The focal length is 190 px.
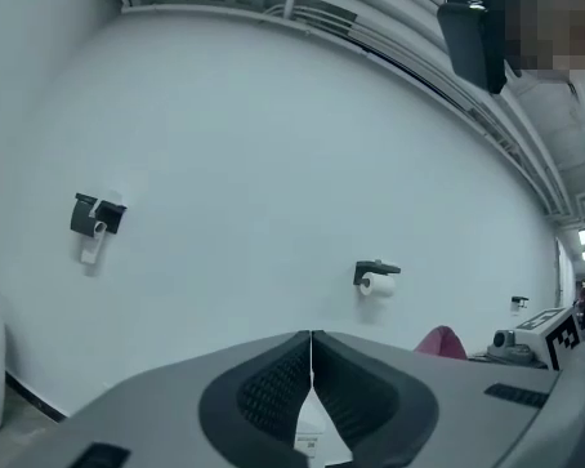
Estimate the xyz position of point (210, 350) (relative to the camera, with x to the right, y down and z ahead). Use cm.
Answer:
(-29.6, 41.0, 61.2)

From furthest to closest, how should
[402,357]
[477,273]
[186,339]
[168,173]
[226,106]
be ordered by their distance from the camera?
1. [477,273]
2. [226,106]
3. [168,173]
4. [186,339]
5. [402,357]

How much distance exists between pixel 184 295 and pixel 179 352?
8.28 inches

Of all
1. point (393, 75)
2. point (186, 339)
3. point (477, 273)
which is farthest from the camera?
point (393, 75)

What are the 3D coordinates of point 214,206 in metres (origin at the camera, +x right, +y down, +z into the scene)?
(-0.292, -0.101, 0.707)

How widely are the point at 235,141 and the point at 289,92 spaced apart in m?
0.419

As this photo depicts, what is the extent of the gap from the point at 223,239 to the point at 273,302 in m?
0.294

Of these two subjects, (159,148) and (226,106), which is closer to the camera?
(159,148)

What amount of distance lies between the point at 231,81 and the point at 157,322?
111.5 centimetres

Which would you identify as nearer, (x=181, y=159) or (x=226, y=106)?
(x=181, y=159)

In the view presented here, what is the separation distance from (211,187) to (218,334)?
0.541 metres

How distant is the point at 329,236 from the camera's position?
30.79 inches

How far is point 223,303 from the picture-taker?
654mm

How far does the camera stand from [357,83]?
1013 mm

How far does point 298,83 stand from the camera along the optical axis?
906 millimetres

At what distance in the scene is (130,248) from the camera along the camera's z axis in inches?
24.17

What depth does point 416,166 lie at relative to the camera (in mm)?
978

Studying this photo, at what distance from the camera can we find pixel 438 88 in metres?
1.121

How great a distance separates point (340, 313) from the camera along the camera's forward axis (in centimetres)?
73.5

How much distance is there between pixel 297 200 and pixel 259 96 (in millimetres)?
575

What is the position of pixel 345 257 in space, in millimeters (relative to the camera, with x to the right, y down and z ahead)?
(220, 97, 782)

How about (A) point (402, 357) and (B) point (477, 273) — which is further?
(B) point (477, 273)

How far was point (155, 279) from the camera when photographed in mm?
618
